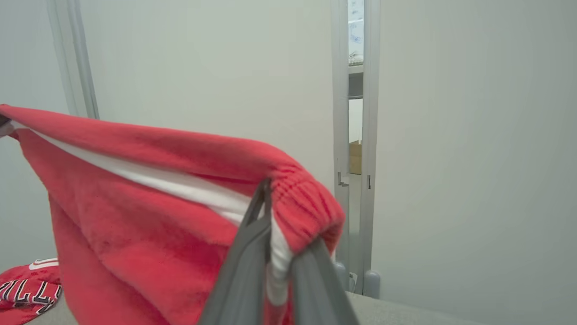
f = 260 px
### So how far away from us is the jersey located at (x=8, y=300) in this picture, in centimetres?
Somewhere near 38.2 centimetres.

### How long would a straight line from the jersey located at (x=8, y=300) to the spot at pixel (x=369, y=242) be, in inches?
About 29.3 inches, straight-line.

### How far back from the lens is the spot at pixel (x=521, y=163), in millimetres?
It's 539 millimetres away.

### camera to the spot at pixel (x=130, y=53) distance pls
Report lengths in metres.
Depth: 0.887 metres.

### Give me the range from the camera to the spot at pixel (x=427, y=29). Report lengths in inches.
Approximately 21.9 inches.

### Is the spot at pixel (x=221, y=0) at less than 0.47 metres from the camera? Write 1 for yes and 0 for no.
0

